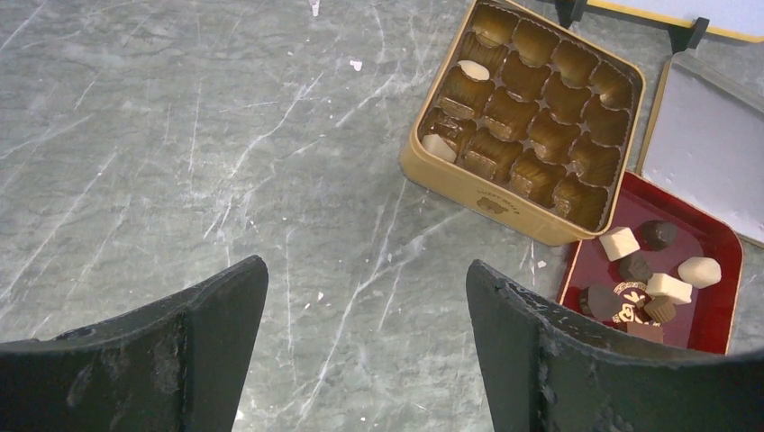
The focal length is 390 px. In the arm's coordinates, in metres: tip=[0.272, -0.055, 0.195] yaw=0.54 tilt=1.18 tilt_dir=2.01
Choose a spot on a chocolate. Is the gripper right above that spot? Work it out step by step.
Chocolate: pixel (669, 286)
Going straight down, the gripper lands at: (324, 299)
Offset right in the picture ≈ 0.318 m
Offset up in the picture ≈ 0.017 m
Picture right, in the arm's axes = (cos(yaw), sin(yaw)) = (cos(0.54), sin(0.54)) = (0.858, 0.514)
Picture up, in the arm's axes = (-sin(yaw), cos(yaw)) = (-0.514, 0.858)
Move = offset right × picture right + offset up × picture up = 0.318 × (0.858, 0.514) + 0.017 × (-0.514, 0.858) = (0.264, 0.178) m
New position = tip + move = (0.272, -0.055) + (0.264, 0.178) = (0.536, 0.123) m
Distance to move = √(0.264² + 0.178²) = 0.318 m
Lined up (within 0.02 m)? 0.318 ≥ 0.02, so no
